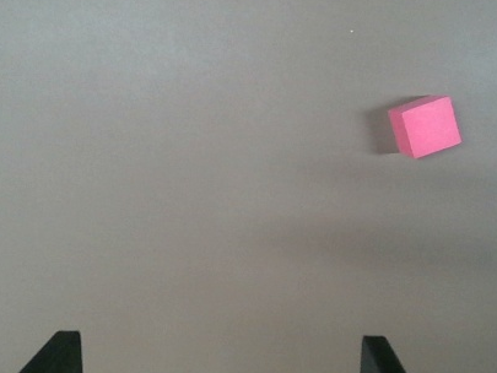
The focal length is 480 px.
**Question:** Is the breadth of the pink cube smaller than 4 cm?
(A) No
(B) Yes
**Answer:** (A) No

